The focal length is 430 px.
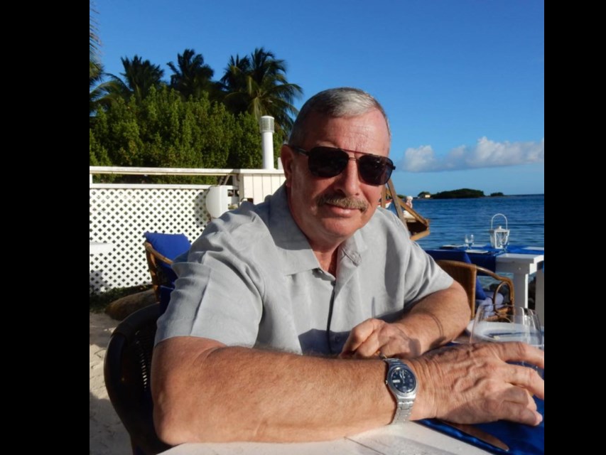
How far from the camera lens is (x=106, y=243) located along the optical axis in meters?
7.22

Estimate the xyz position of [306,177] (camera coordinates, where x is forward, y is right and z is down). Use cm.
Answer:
(156, 1, -18)

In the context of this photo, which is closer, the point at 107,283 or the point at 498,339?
the point at 498,339

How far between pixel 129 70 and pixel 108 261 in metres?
26.6

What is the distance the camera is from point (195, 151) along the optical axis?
1926 cm

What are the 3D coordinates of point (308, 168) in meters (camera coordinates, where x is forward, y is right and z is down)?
(1.54, 0.02, -0.21)

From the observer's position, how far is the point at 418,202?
5926 cm

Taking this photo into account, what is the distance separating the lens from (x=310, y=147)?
1543mm

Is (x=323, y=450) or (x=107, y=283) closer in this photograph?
(x=323, y=450)

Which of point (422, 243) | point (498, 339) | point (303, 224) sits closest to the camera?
point (498, 339)

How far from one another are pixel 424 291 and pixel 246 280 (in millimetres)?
829

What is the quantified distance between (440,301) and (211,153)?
1970 centimetres

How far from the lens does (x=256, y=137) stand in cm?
2148

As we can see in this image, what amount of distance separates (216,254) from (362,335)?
18.9 inches

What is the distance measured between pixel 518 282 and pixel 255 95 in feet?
84.7

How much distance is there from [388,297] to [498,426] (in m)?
0.82

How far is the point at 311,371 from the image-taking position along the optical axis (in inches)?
36.5

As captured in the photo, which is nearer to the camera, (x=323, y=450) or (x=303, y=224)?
(x=323, y=450)

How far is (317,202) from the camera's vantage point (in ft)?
5.05

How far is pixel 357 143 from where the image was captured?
4.97ft

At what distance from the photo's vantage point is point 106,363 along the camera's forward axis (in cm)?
140

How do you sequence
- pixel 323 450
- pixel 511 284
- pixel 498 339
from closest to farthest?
pixel 323 450 < pixel 498 339 < pixel 511 284

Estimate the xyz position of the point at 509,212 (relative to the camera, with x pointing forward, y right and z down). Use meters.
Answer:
(39.49, 19.33, -1.37)
